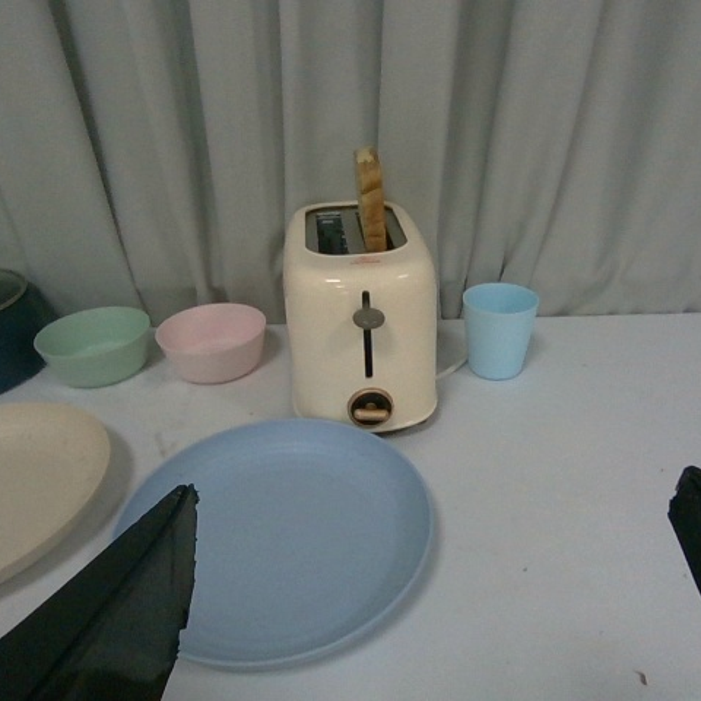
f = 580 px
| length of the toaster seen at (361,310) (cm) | 19.5 |
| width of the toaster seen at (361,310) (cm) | 12.6 |
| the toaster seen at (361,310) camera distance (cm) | 45.6 |
